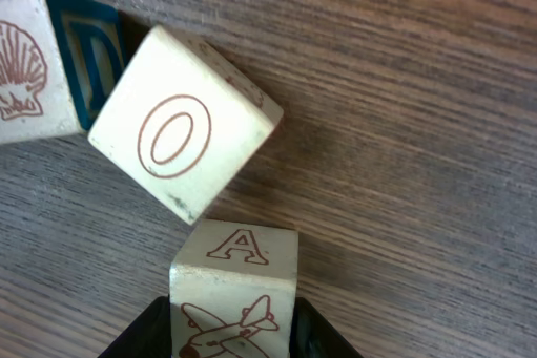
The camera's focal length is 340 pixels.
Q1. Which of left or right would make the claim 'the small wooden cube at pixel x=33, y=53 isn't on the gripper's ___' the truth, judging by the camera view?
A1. Right

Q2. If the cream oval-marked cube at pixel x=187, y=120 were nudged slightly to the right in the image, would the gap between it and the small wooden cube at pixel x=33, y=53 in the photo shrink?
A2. No

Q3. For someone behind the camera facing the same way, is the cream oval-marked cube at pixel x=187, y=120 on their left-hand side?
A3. Yes

